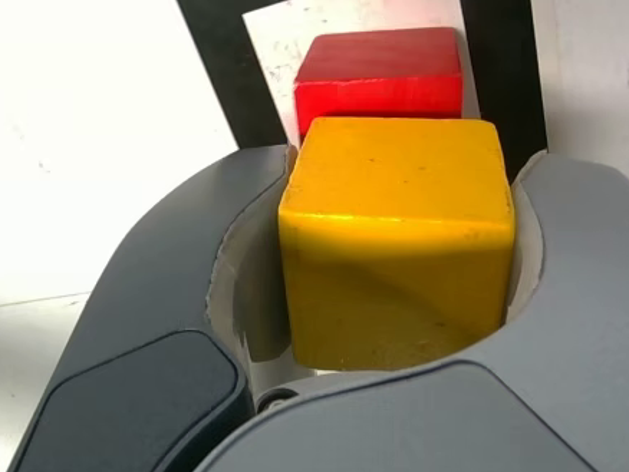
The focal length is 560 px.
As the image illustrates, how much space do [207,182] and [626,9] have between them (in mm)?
126

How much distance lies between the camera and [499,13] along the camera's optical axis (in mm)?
155

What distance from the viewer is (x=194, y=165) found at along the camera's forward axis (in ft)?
0.650

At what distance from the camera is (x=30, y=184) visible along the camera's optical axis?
21.3cm

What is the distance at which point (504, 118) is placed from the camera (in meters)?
0.173

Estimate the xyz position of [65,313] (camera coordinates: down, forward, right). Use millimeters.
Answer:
(35, 255, -114)

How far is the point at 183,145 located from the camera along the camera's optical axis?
19.4 cm

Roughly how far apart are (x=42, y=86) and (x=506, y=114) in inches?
6.07

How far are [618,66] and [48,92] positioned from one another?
181 millimetres

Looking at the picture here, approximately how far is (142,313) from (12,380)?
0.262m

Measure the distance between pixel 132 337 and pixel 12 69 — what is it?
0.153 metres

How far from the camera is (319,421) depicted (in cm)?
5.9

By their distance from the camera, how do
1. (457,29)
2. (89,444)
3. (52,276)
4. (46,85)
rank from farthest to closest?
(52,276), (46,85), (457,29), (89,444)

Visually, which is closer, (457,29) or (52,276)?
(457,29)

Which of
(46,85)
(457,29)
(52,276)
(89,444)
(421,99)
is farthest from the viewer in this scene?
(52,276)

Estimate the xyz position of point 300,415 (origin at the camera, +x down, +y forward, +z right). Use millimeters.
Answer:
(19, 60, -1)

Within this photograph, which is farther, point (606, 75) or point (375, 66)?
point (606, 75)

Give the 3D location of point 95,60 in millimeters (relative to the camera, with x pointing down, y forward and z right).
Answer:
(-58, 179, -72)

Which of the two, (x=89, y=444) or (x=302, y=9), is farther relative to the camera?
(x=302, y=9)

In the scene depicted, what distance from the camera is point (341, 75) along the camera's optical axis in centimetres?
12.7

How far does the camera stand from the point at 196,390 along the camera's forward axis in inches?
2.66

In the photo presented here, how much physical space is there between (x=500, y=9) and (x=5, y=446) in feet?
1.156

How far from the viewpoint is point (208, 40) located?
0.170 metres
